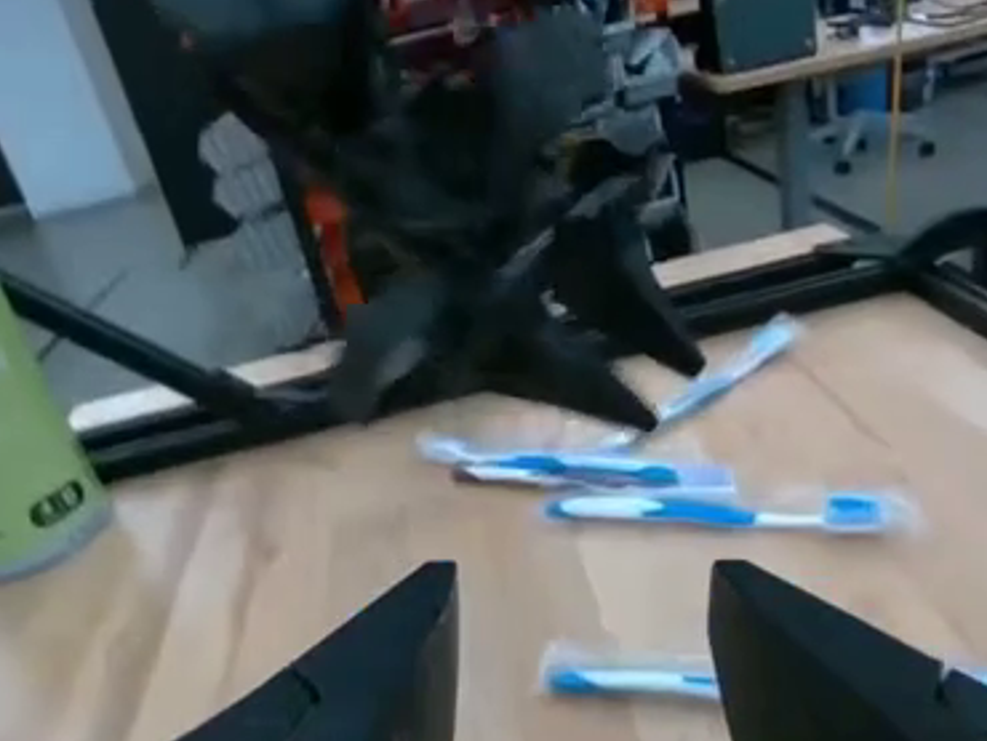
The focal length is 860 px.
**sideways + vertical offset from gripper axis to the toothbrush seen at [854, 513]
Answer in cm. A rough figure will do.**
right by 17 centimeters, down by 13 centimeters

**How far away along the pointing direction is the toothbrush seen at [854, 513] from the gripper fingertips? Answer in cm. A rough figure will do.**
approximately 30 centimeters

